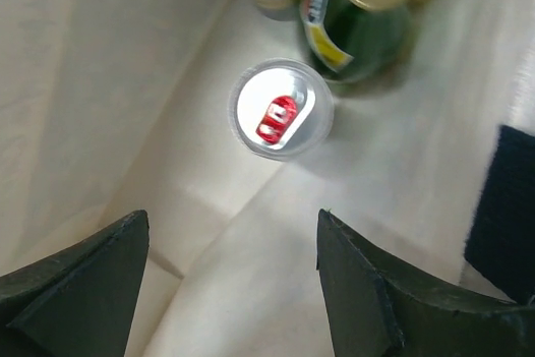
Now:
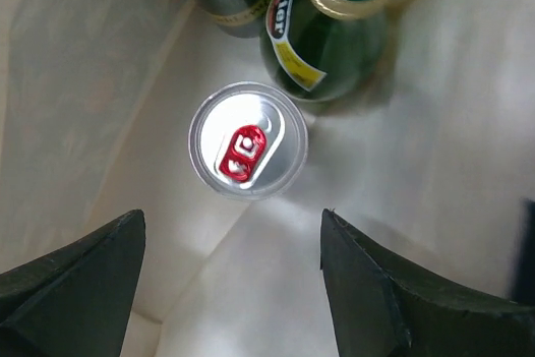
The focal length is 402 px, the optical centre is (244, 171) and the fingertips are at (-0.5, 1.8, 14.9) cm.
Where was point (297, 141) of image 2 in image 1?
[324, 113]
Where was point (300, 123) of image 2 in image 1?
[328, 97]
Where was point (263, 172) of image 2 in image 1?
[293, 137]
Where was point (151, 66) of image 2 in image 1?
[193, 39]
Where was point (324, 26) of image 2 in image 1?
[354, 16]
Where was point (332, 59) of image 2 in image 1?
[358, 45]
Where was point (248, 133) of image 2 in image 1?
[282, 103]
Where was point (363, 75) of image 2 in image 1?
[384, 62]
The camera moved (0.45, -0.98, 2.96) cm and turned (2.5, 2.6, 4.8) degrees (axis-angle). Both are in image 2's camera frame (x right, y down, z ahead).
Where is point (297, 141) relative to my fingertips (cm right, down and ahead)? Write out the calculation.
Same point in image 1: (324, 113)
Lens distortion: small
Corrected for the turn = (324, 113) rotated by (-2.5, -2.6, -4.8) degrees = (300, 126)
Shift in y = 126 − 141 = -15 px
Pixels from centre = 126 − 171 = -45 px
Depth = (focal length × move down − pixels from centre × move ahead) / shift = (402 × (-0.98) − (-45) × 2.96) / (-15) = (-393.96 − (-133.2)) / (-15) = -260.76 / (-15) = 17.4 cm
Right of the camera = (x − centre x) × depth / focal length = (297 − 244) × 17.4 / 402 = 2.3 cm
Down from the camera = (y − centre y) × depth / focal length = (141 − 171) × 17.4 / 402 = -1.3 cm
Offset = (right, down, depth) − fingertips = (2.3, -1.3, 17.4) − (-0.5, 1.8, 14.9) = (2.8, -3.1, 2.5) cm
Would the fingertips close on that exact spot? no
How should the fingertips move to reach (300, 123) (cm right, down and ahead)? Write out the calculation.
Same point in image 1: (328, 97)
Lens distortion: small
Corrected for the turn = (328, 97) rotated by (-2.5, -2.6, -4.8) degrees = (303, 110)
Shift in y = 110 − 123 = -13 px
Pixels from centre = 110 − 171 = -61 px
Depth = (focal length × move down − pixels from centre × move ahead) / shift = (402 × (-0.98) − (-61) × 2.96) / (-13) = (-393.96 − (-180.56)) / (-13) = -213.4 / (-13) = 16.4 cm
Right of the camera = (x − centre x) × depth / focal length = (300 − 244) × 16.4 / 402 = 2.3 cm
Down from the camera = (y − centre y) × depth / focal length = (123 − 171) × 16.4 / 402 = -2.0 cm
Offset = (right, down, depth) − fingertips = (2.3, -2.0, 16.4) − (-0.5, 1.8, 14.9) = (2.8, -3.8, 1.5) cm
Would the fingertips close on that exact spot? no
